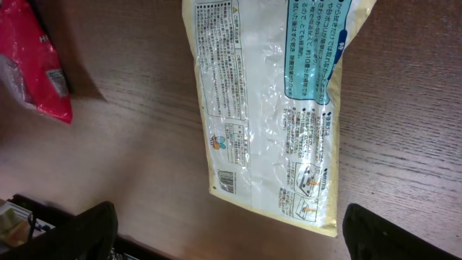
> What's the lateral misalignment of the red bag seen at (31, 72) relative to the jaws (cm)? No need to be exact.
Should be 21 cm left.
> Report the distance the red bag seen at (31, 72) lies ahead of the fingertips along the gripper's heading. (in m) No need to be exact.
0.18 m.
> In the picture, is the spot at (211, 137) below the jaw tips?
No.
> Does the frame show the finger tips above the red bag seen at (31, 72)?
No.
